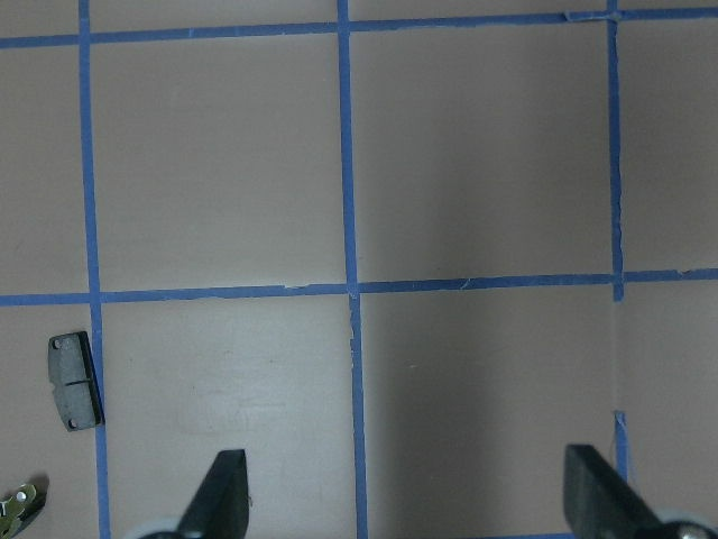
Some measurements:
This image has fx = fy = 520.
- What's the distance from my viewpoint to pixel (349,219)? Report lengths in cm.
- 47.9 centimetres
- What's the z-distance of pixel (534,217) from the camera? Report lengths in cm.
- 47.7 centimetres
- Distance of pixel (573,210) from the lens? Report lengths in cm.
- 47.7 centimetres
- From this vantage point, how far off is pixel (535,201)? Report lengths in cm.
- 47.7 centimetres
